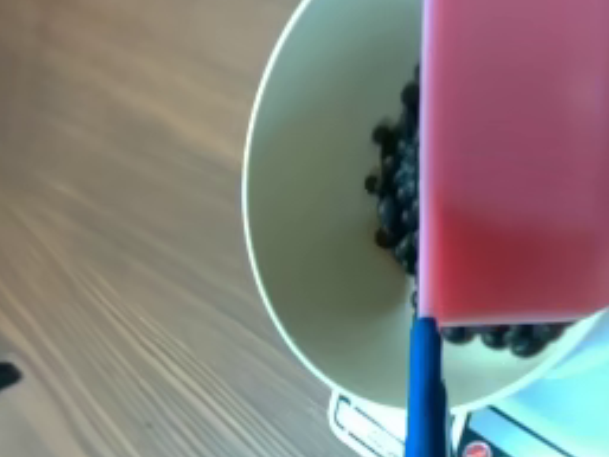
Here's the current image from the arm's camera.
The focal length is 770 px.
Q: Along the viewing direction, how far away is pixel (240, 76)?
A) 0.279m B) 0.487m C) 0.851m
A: B
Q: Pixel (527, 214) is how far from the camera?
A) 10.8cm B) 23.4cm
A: A
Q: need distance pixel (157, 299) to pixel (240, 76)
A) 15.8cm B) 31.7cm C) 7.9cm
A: A
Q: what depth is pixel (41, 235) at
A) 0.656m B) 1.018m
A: A
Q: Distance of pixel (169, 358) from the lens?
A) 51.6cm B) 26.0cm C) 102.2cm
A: A
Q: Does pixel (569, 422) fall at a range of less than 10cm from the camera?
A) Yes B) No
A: B
